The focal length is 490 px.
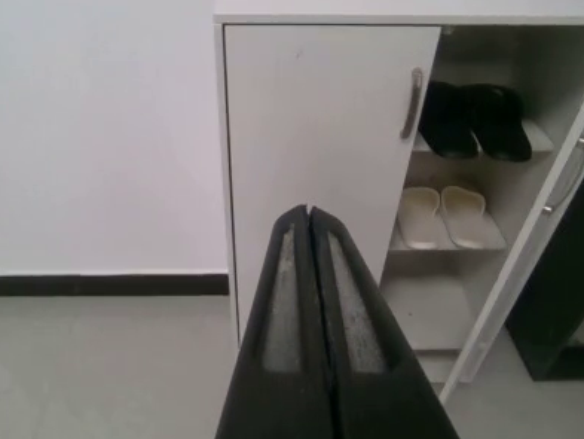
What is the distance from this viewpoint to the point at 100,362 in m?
1.130

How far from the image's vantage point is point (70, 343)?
1163 millimetres

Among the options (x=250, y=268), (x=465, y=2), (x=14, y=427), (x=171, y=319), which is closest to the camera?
(x=465, y=2)

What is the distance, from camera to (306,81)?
0.607 m

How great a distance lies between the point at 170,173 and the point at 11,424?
2.112 feet

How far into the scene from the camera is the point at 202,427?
1.027m

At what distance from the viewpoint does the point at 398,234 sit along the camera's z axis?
3.117 feet

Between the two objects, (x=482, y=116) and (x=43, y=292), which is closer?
(x=482, y=116)

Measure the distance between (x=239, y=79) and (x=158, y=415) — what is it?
784mm

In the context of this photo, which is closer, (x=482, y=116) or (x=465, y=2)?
(x=465, y=2)

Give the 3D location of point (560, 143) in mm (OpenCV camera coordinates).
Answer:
(421, -118, 790)

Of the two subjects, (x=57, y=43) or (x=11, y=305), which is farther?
(x=11, y=305)

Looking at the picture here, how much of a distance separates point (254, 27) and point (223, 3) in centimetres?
4.4

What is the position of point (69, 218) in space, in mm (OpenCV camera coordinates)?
(-516, -3, 1108)

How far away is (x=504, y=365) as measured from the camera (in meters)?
1.193

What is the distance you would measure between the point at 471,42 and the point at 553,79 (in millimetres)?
170

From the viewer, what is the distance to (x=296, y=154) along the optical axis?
675 mm

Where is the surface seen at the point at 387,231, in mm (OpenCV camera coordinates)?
(152, 20, 796)

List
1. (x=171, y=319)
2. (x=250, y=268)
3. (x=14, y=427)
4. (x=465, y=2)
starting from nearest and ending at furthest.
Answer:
1. (x=465, y=2)
2. (x=250, y=268)
3. (x=14, y=427)
4. (x=171, y=319)

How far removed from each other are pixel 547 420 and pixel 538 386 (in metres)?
0.086

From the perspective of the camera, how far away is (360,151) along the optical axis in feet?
2.255

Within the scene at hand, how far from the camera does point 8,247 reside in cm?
115.8

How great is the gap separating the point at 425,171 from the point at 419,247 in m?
0.214
